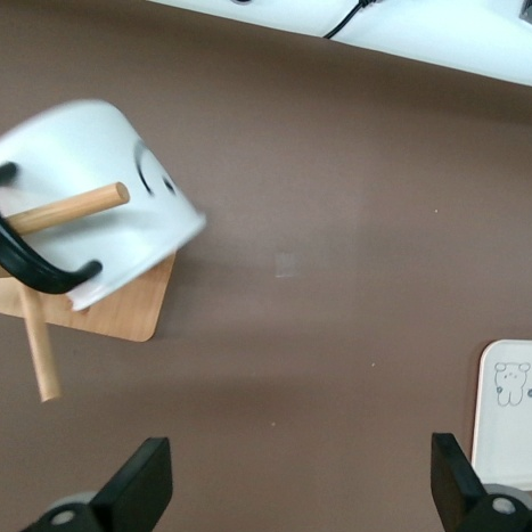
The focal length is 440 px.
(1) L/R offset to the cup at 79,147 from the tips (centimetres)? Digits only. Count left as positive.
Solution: +11.2
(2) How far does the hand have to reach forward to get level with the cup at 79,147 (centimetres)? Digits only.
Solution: 5.8
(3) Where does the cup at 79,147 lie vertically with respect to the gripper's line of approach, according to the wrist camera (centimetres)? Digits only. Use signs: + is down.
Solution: -12.1
